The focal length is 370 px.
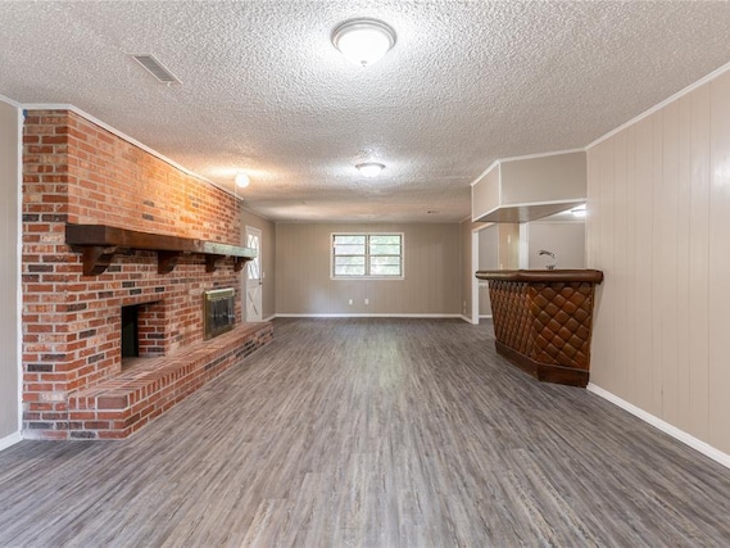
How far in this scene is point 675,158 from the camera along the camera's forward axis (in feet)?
8.22

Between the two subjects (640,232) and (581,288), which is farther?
(581,288)

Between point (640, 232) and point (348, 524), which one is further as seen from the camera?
point (640, 232)

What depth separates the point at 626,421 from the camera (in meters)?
2.75

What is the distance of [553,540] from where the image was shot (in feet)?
5.09

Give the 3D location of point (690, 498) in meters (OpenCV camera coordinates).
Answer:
(1.63, 1.12, 1.83)

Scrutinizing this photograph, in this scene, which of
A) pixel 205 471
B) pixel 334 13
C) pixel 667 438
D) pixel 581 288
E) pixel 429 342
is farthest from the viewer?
pixel 429 342

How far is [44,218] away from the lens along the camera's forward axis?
2.53m

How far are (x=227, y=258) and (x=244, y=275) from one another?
1.86 metres

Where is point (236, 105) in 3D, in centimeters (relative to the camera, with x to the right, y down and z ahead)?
(-91, -119, 261)

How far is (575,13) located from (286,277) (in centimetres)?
802

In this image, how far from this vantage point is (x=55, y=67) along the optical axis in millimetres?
2096

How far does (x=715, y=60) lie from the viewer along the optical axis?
206cm

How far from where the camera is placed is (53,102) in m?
2.52

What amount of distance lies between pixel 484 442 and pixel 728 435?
1359mm

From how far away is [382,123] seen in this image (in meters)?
2.94

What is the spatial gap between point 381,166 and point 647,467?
3.36 meters

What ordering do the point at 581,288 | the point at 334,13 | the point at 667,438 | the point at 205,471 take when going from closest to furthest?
the point at 334,13 → the point at 205,471 → the point at 667,438 → the point at 581,288

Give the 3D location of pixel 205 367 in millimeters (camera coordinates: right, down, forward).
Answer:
(-1584, 931, 3666)

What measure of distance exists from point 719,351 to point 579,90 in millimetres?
1815

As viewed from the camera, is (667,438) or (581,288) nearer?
(667,438)

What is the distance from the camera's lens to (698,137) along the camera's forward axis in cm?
233

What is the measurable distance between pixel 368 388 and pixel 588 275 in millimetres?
2295
